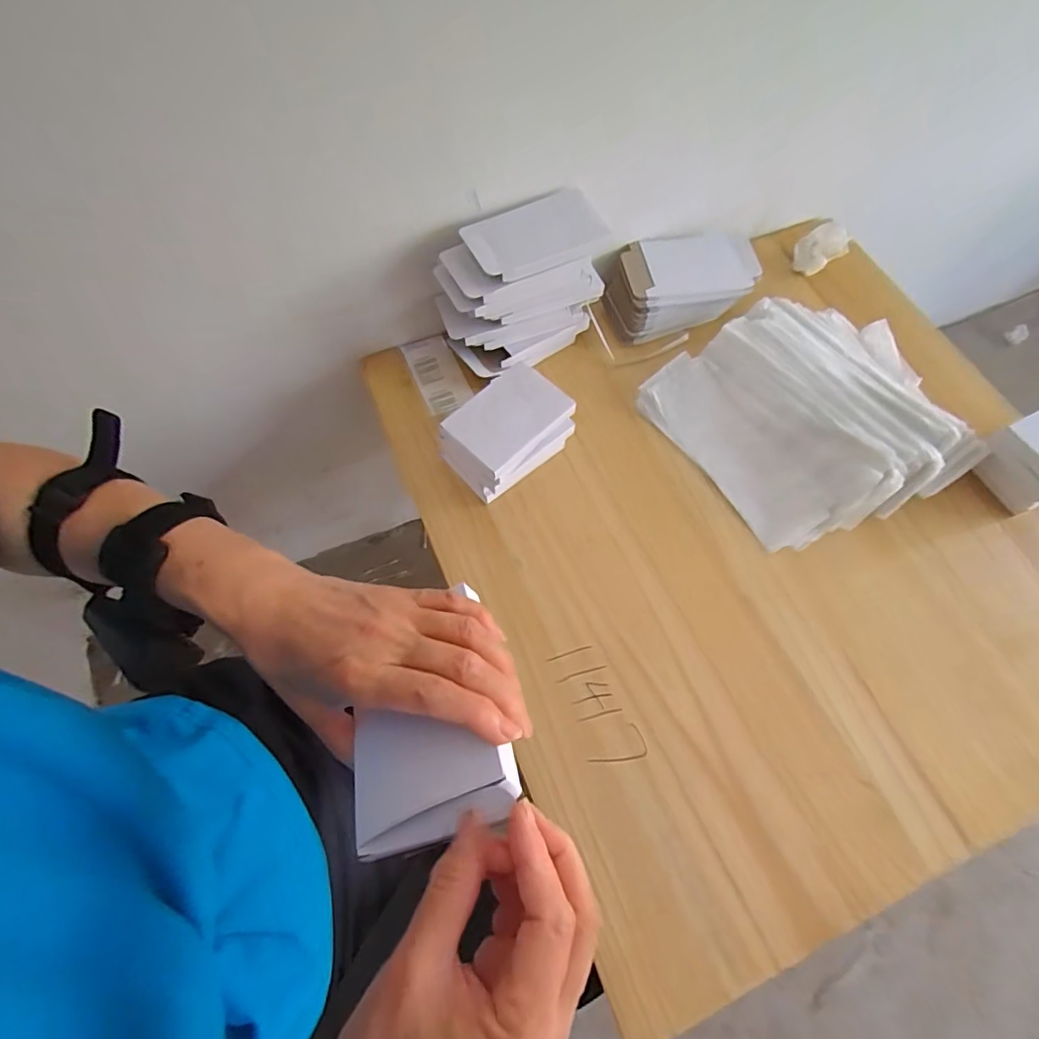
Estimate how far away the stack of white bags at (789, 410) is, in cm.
64.5
